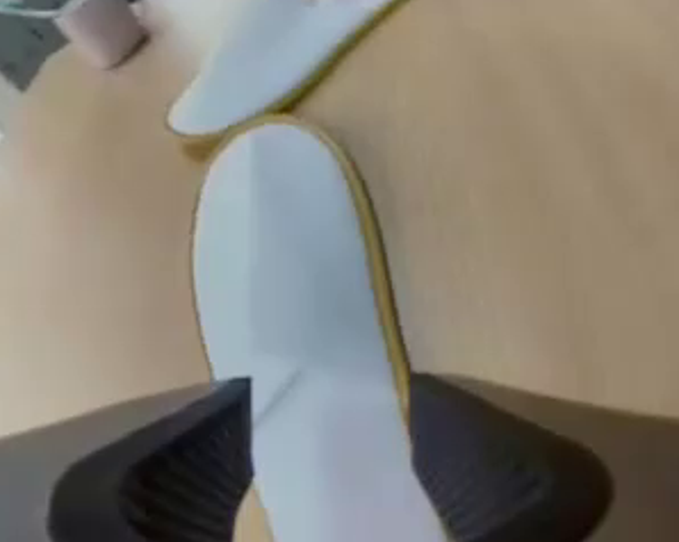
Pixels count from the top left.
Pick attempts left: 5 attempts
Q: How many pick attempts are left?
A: There are 5 attempts left.
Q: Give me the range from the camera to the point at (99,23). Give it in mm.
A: 273
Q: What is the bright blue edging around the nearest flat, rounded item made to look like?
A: The edging is yellowish brown, not blue.
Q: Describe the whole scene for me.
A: Two long, flat, rounded items that look like insoles or slippers lie on a light brown, wood-like surface. Two dark gripper jaws reach in from the bottom, on either side of the nearer item. A pinkish, cup-like object stands in the upper left corner, and the picture is rather blurry.
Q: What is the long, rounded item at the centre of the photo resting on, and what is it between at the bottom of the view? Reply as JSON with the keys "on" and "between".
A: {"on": "light brown surface", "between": "two dark gripper jaws"}
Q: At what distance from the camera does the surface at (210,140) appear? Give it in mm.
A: 205
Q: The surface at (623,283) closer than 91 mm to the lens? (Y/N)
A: N
